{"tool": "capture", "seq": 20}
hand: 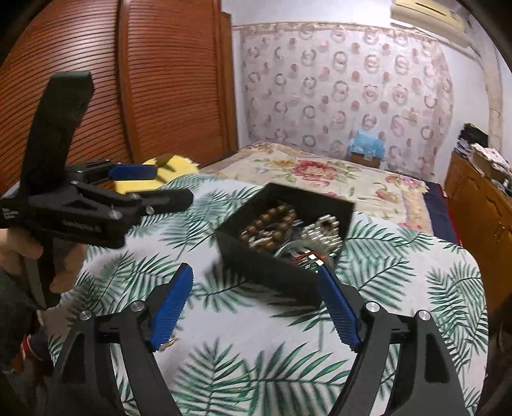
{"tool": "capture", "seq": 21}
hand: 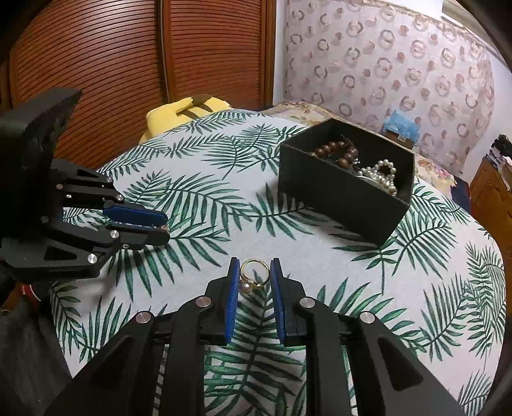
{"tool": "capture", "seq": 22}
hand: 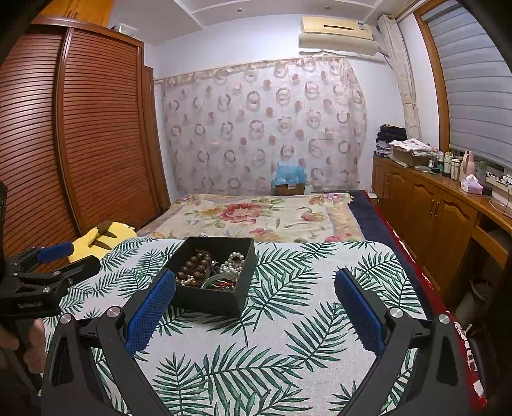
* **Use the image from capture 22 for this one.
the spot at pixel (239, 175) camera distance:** 219 cm.
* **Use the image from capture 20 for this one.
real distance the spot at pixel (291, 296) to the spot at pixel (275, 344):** 5 cm.
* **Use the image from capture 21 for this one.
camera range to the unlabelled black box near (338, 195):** 16 cm.
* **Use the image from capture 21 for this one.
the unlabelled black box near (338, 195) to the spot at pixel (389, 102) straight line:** 199 cm.
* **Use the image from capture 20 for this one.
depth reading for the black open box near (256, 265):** 19 cm.
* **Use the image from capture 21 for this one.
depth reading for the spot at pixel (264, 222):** 18 cm.
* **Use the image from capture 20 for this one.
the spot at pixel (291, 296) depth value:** 19 cm.
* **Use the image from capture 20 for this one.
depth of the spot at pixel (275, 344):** 15 cm.
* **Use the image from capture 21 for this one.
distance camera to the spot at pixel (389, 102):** 132 cm.
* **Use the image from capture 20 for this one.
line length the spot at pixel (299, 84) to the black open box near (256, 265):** 208 cm.
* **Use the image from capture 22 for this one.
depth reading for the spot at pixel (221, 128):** 200 cm.
